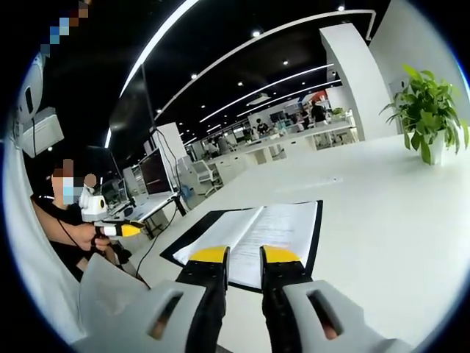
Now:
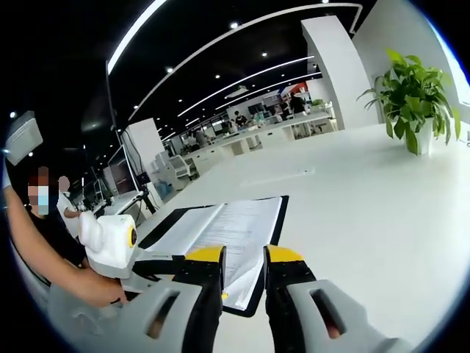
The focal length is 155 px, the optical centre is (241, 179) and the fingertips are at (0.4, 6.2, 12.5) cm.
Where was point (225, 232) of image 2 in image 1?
[270, 231]
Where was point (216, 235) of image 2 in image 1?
[262, 233]
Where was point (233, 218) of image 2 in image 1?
[275, 219]
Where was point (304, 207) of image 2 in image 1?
[337, 212]
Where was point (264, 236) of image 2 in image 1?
[306, 235]
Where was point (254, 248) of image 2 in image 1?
[300, 243]
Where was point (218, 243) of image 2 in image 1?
[264, 240]
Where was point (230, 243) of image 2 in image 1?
[277, 240]
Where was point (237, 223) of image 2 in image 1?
[280, 223]
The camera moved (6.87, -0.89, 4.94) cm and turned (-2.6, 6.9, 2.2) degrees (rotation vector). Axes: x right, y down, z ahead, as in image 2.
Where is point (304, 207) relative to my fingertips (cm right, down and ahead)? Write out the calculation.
Same point in image 1: (337, 212)
Lens distortion: too large to triangulate
Depth by eye ≈ 33.6 cm
Right of the camera ≈ 14.5 cm
Down from the camera ≈ 6.3 cm
From the fingertips = (right, down, depth) − fingertips = (14.5, 6.3, 33.6) − (0.4, 6.2, 12.5) = (14.1, 0.1, 21.1) cm
Between the fingers? no
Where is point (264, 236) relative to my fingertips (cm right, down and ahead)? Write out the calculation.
Same point in image 1: (306, 235)
Lens distortion: too large to triangulate
Depth by eye ≈ 28.8 cm
Right of the camera ≈ 4.5 cm
Down from the camera ≈ 11.1 cm
From the fingertips = (right, down, depth) − fingertips = (4.5, 11.1, 28.8) − (0.4, 6.2, 12.5) = (4.1, 4.9, 16.3) cm
Between the fingers? no
